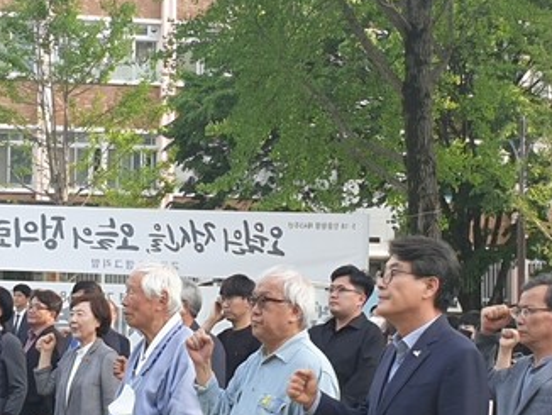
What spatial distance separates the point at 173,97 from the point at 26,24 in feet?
14.1

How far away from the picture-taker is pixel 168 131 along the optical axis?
3563 centimetres

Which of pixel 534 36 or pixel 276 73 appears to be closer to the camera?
pixel 276 73

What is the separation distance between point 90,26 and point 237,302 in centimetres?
2157

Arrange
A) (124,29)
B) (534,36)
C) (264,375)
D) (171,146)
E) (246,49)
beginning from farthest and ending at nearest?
(171,146), (124,29), (534,36), (246,49), (264,375)

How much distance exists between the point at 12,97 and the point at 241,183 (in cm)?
551

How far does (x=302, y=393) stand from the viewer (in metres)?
4.83

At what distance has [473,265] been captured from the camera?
34.3m

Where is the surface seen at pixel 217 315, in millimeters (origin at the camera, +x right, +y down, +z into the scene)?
(-419, 777, 10165)

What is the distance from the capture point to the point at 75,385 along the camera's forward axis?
27.3 ft

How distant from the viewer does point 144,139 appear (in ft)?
114

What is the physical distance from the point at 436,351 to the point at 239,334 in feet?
16.9

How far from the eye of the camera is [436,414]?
478 centimetres

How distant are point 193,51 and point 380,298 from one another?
1704 centimetres

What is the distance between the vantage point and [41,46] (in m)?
29.7

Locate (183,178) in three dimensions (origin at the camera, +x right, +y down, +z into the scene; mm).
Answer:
(-2528, -789, 38885)

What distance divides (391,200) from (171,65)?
6.70 m

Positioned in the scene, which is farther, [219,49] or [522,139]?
[522,139]

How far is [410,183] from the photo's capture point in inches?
697

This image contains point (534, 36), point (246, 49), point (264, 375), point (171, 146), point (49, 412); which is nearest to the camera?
point (264, 375)

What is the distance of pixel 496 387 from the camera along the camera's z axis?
277 inches

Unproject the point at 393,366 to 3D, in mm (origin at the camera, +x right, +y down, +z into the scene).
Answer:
(414, 561, 5014)

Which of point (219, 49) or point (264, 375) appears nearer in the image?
point (264, 375)
